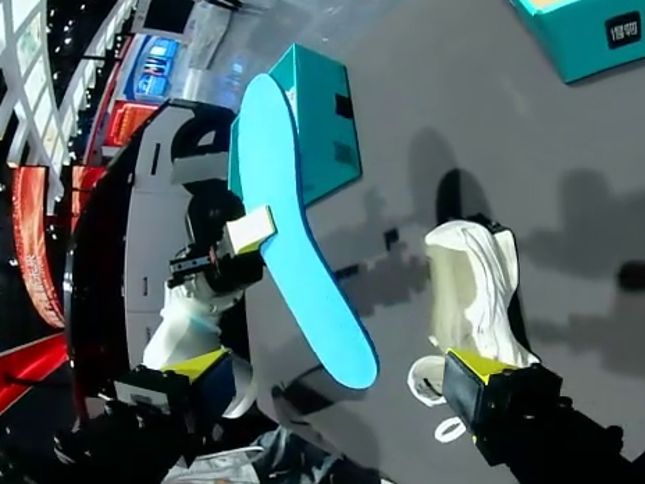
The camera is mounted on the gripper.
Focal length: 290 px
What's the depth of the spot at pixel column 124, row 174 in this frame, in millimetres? 2234
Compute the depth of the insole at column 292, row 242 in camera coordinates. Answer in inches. 8.0
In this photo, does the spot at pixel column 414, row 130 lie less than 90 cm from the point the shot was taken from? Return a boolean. true
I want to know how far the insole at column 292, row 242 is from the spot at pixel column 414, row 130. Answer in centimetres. 35.5
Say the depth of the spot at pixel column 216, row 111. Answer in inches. 112.7
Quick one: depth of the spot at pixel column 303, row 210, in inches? 7.5
